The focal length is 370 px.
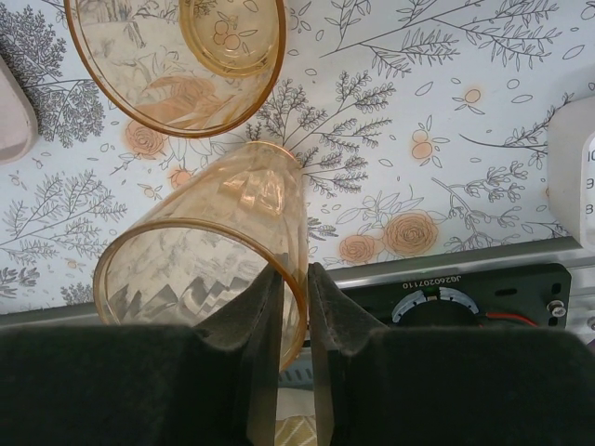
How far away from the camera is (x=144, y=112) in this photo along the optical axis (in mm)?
155

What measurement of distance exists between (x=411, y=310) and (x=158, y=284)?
202 mm

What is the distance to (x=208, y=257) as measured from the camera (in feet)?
0.572

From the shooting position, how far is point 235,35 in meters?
0.214

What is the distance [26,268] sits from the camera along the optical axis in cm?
33.4

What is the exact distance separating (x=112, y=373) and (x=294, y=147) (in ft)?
0.735

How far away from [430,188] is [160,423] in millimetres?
247

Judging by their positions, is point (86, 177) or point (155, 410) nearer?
point (155, 410)

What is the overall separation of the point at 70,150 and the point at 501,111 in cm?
29.6

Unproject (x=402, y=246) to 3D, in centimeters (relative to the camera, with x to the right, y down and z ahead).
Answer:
(7.8, 1.9, 27.8)

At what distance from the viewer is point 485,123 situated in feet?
0.740

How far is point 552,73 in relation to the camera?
0.681 feet

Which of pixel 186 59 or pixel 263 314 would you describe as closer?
pixel 263 314

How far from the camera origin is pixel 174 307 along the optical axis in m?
0.159

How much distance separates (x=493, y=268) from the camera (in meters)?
0.281

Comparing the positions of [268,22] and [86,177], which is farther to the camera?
[86,177]

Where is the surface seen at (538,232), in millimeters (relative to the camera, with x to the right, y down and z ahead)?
(172, 8, 260)
